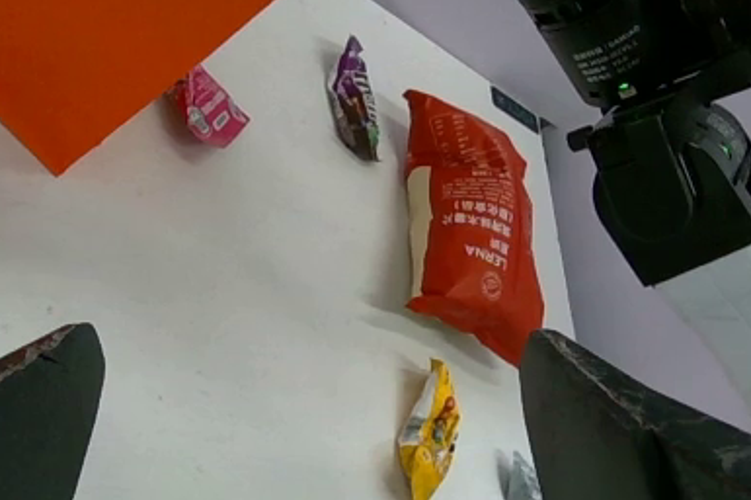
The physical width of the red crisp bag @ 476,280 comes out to 119 mm.
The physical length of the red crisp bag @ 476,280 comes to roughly 225 mm.
